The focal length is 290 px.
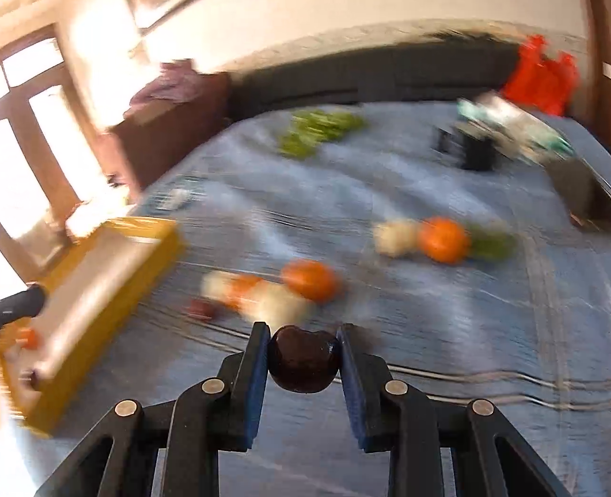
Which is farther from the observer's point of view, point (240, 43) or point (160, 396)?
point (240, 43)

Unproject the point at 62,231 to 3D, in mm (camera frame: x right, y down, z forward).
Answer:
(-2618, -204, 2350)

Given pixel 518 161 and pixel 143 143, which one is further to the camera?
pixel 143 143

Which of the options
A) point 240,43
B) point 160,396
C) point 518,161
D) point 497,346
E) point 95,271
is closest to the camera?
point 497,346

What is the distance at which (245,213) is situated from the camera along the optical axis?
0.382m

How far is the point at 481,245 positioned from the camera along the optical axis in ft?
0.718

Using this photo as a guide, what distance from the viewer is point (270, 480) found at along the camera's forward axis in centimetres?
13.9

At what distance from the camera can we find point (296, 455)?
0.150 m

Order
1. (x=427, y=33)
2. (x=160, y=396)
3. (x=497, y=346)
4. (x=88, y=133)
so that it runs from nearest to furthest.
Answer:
(x=497, y=346), (x=160, y=396), (x=427, y=33), (x=88, y=133)

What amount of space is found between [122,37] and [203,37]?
0.999 m

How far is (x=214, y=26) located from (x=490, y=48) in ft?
5.621

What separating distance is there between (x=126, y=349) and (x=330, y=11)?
1.811 meters

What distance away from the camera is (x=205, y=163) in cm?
59.2

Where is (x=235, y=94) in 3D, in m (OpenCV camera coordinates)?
(-0.440, -0.980, 1.632)

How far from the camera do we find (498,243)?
0.211m

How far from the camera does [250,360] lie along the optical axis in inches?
3.68

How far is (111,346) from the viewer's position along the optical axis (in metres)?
0.256

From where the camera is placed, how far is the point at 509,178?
28.9 centimetres

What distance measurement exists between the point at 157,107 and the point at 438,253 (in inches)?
62.86

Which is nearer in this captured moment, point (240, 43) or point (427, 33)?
point (427, 33)

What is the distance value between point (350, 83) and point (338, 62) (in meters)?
0.141

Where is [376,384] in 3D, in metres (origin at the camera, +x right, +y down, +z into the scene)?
(0.022, 0.042, 0.081)

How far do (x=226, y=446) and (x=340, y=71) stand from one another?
160.6cm
